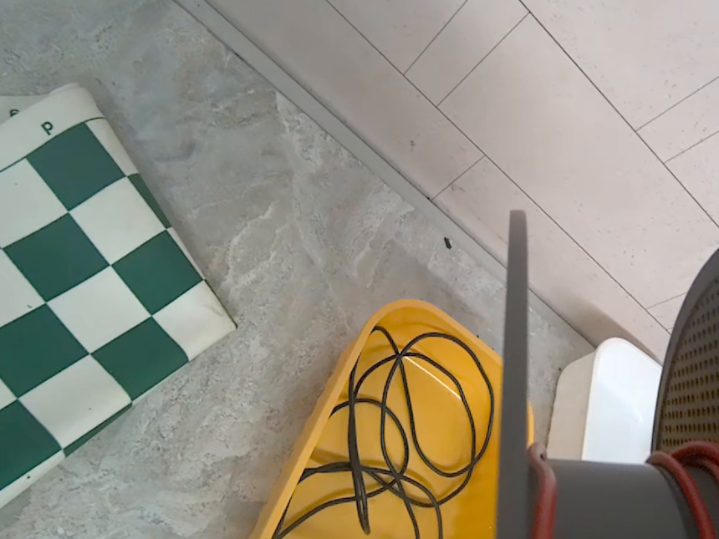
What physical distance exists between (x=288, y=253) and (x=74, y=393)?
163 mm

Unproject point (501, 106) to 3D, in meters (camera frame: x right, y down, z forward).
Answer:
(0.121, -0.129, 0.458)

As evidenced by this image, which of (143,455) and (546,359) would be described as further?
(546,359)

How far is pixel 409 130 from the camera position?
20.69 inches

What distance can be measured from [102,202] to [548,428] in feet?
1.316

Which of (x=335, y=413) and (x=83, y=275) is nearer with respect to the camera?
(x=83, y=275)

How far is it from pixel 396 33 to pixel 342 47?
5.6 centimetres

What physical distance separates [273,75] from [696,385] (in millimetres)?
445

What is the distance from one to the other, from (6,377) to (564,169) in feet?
1.326

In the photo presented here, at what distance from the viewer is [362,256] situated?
1.606 feet

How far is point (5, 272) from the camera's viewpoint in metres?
0.370

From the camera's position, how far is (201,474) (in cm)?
38.6

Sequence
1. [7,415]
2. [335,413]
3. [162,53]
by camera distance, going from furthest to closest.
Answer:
[162,53]
[335,413]
[7,415]

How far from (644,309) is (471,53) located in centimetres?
31.5

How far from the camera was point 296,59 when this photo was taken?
0.527 m

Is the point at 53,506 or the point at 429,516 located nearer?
the point at 53,506

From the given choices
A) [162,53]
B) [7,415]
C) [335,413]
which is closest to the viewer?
[7,415]

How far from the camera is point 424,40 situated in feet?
1.478

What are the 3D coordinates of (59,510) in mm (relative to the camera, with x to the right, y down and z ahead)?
(-153, 121, 352)

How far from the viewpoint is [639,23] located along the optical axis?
35.5 cm

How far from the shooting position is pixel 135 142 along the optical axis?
1.433 feet

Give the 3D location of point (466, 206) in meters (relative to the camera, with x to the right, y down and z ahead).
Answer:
(0.111, -0.059, 0.562)

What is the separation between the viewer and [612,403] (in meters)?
0.541
